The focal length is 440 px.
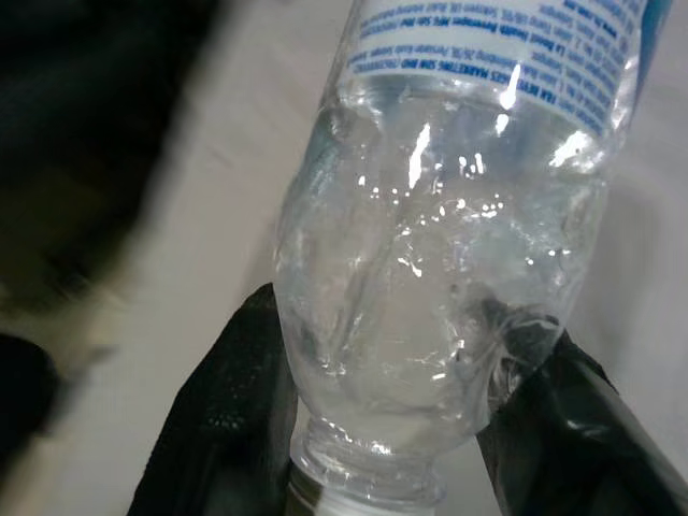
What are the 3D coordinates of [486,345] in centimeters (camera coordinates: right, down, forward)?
(2.1, 1.3, 6.7)

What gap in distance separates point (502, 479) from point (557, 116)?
59 mm

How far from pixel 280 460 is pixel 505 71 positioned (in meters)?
0.07

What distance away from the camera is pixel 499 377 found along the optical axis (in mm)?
68

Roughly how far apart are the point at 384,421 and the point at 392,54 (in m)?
0.06

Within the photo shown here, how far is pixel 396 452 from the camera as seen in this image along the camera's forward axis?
74 mm

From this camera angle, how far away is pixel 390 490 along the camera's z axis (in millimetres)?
75

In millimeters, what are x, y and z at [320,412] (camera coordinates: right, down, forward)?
(-4, 26, 73)

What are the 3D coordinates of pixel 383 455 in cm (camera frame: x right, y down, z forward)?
(0.6, 3.3, 7.4)

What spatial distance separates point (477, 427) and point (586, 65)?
0.196 ft

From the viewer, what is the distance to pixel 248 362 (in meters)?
0.07

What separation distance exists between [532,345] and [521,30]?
4.7cm

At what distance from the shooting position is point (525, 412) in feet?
0.22

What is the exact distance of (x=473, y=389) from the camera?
2.71 inches

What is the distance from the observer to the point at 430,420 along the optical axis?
0.07m

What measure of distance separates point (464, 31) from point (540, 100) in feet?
0.05

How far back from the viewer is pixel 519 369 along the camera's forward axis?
0.07 m

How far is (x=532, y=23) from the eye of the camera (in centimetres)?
6.5
